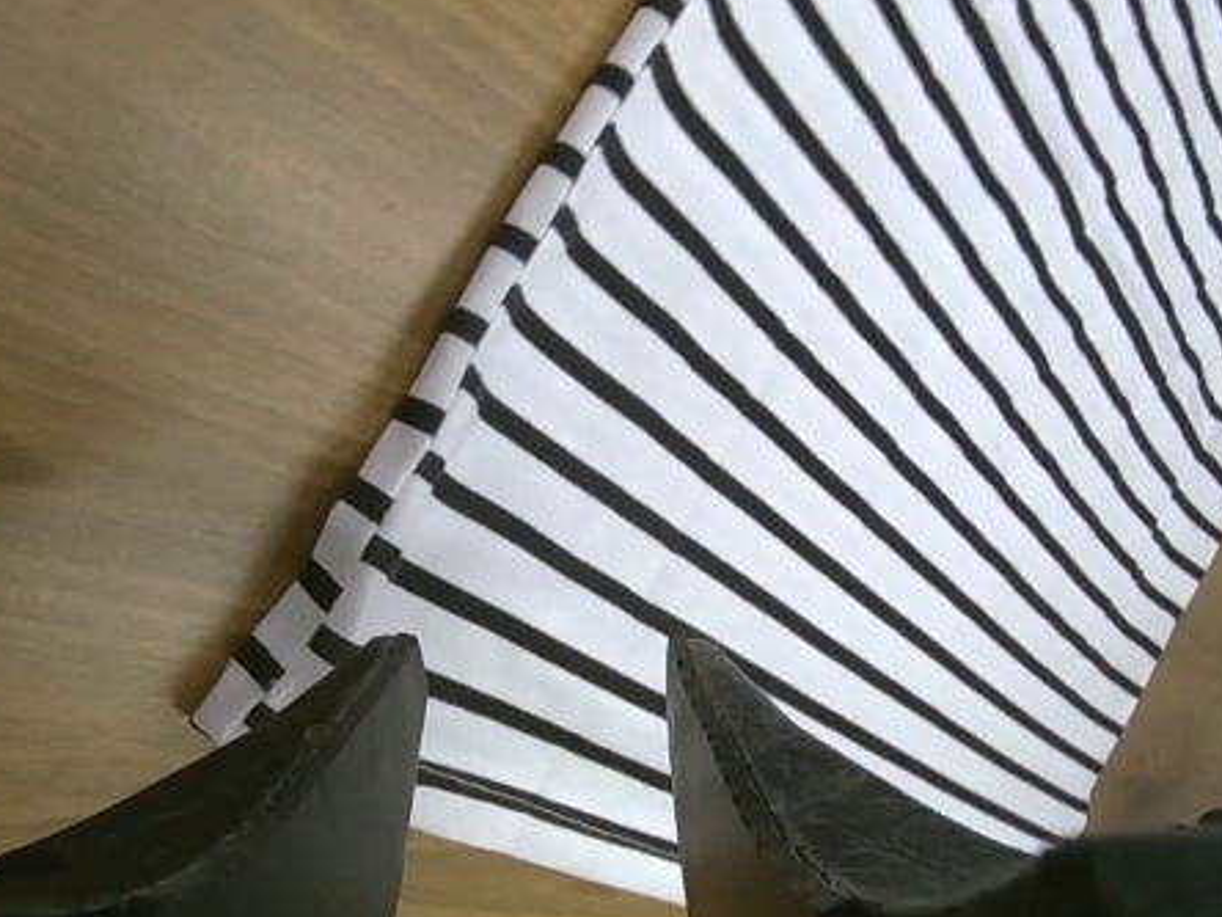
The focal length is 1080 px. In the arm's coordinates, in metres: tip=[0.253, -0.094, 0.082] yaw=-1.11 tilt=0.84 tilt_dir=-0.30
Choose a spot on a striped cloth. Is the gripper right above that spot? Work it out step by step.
Striped cloth: pixel (898, 315)
Spot straight below the gripper: (320, 533)
Offset right in the image ≈ 0.168 m
Offset up in the image ≈ 0.028 m
Image right, in the arm's axes = (cos(yaw), sin(yaw)) = (cos(-1.11), sin(-1.11)) = (0.445, -0.896)
Image up, in the arm's axes = (-sin(yaw), cos(yaw)) = (0.896, 0.445)
Move = offset right * image right + offset up * image up = 0.168 * (0.445, -0.896) + 0.028 * (0.896, 0.445) = (0.100, -0.138) m
Goal = tip + move = (0.253, -0.094) + (0.100, -0.138) = (0.353, -0.232) m
Distance to move = sqrt(0.100^2 + (-0.138)^2) = 0.170 m
Lined up (within 0.02 m)? 0.170 >= 0.02, so no
